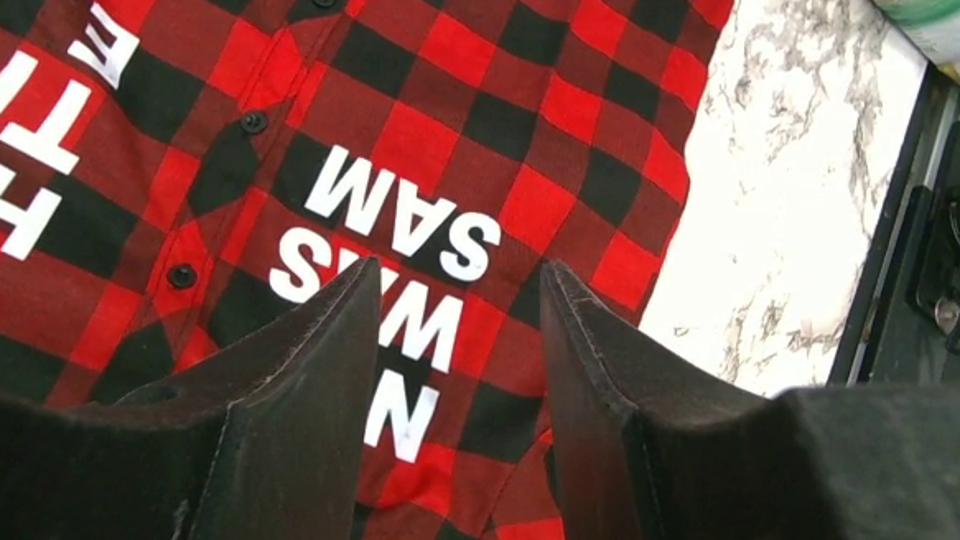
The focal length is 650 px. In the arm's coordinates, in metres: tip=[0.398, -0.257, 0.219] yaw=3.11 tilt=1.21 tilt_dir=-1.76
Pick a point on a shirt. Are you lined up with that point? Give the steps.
Shirt: pixel (282, 37)
Spot straight below the gripper: (331, 338)
Error right in the picture: about -0.038 m
Error up in the picture: about 0.150 m
Picture right, in the arm's axes = (cos(yaw), sin(yaw)) = (cos(3.11), sin(3.11)) = (-1.000, 0.032)
Picture up, in the arm's axes = (-sin(yaw), cos(yaw)) = (-0.032, -1.000)
Move = error right * picture right + error up * picture up = -0.038 * (-1.000, 0.032) + 0.150 * (-0.032, -1.000) = (0.033, -0.151) m
New position = tip + move = (0.398, -0.257) + (0.033, -0.151) = (0.431, -0.408) m
Distance to move = sqrt(0.033^2 + (-0.151)^2) = 0.155 m
Lined up (within 0.02 m)? 0.155 >= 0.02, so no
